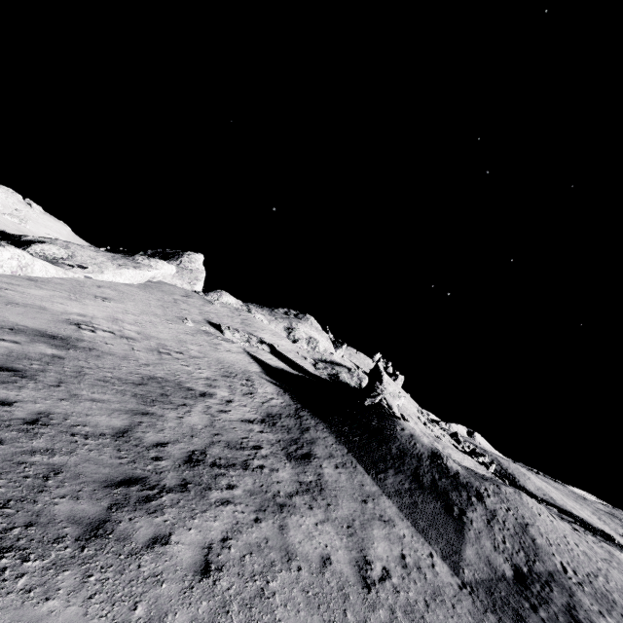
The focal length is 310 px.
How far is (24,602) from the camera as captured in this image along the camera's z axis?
4.02m

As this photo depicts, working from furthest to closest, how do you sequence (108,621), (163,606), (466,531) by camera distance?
(466,531)
(163,606)
(108,621)

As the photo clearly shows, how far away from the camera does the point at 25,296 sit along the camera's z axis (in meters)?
15.8

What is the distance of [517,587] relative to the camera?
1023 cm

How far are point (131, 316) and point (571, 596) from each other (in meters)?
25.0

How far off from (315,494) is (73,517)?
7.53 metres

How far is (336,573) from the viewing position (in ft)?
24.4

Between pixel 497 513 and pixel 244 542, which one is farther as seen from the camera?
pixel 497 513

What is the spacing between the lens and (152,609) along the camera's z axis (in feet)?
15.4

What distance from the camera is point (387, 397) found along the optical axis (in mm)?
23578

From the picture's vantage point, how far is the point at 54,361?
11.4 metres

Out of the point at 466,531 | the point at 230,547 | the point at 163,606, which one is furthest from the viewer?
the point at 466,531

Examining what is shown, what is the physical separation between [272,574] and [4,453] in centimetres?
608

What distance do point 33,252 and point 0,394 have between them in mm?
20411

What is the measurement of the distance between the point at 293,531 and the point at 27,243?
28.5 m

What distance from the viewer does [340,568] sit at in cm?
772

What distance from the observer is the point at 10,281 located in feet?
53.9

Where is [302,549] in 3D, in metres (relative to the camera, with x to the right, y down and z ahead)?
(-0.23, 5.92, 7.75)

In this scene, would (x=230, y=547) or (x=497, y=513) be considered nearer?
(x=230, y=547)

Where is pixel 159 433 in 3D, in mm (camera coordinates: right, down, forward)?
(-5047, 4047, 10320)

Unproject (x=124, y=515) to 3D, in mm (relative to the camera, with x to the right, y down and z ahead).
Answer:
(-3776, 4110, 6277)

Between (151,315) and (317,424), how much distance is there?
14559mm

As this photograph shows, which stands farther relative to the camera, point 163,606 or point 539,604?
point 539,604
